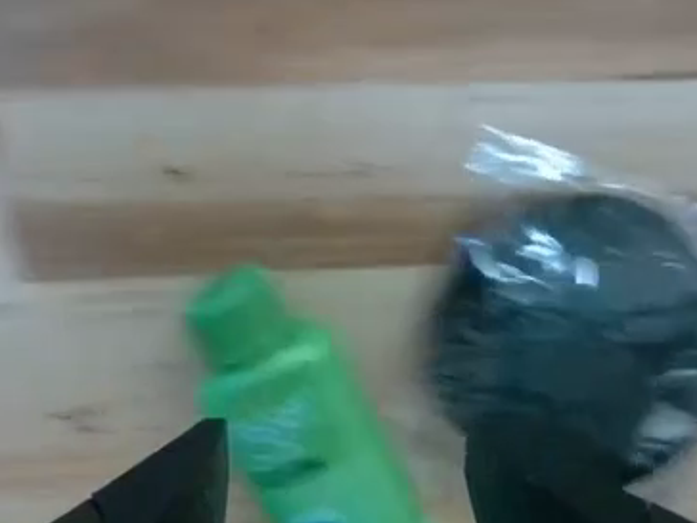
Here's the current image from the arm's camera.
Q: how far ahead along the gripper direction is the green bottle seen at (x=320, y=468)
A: 1.4 inches
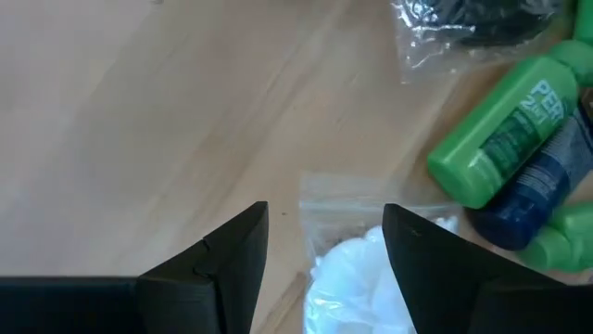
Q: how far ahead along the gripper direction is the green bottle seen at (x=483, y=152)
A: 1.4 inches
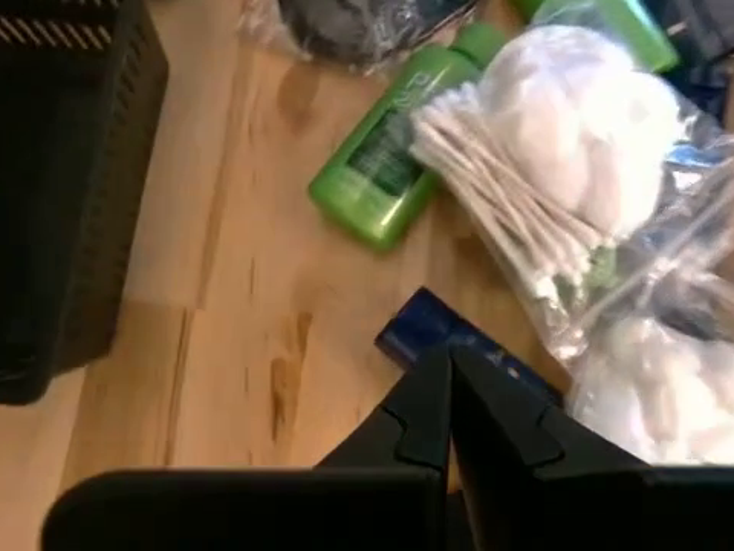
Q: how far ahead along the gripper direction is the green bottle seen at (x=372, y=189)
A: 3.5 inches
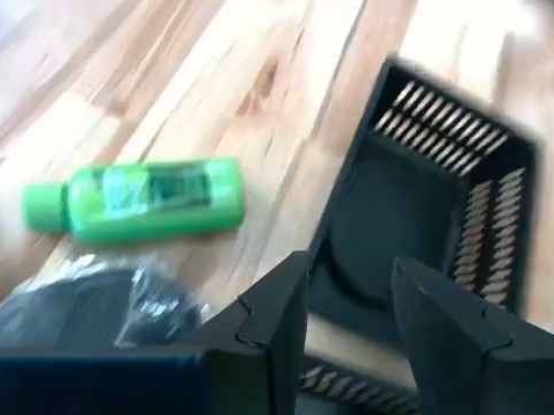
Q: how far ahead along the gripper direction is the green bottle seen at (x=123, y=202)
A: 2.7 inches
